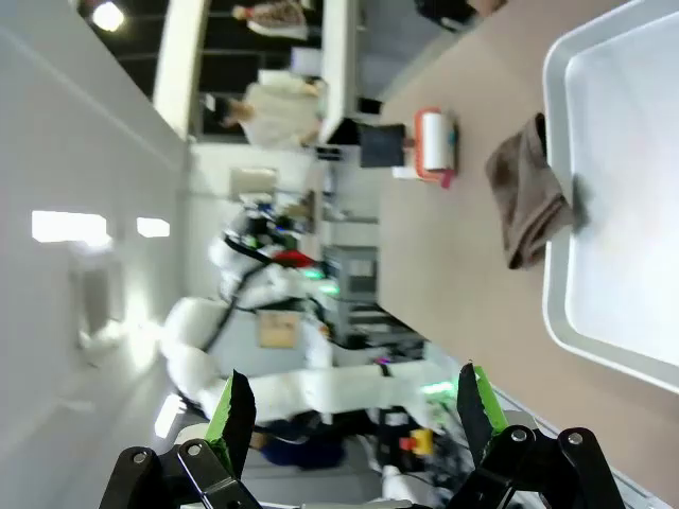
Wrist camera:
(1) Camera-to-point 114,364 range? I need it in feet.
Solution: 9.7
(2) Camera distance of point 511,104? I need it in feet.
Solution: 1.6
(3) Give me the range from the camera to point 348,344. I need it in feet.
Solution: 8.0
(4) Looking at this photo, would you say point 82,354 is nearer to the camera than point 138,284? (yes/no)
Solution: Yes.
(5) Need depth of point 383,391 from the camera. I need it in feet.
Solution: 3.0
(6) What's the z-distance of point 254,34 from the camera? I need it in feet.
Solution: 18.1
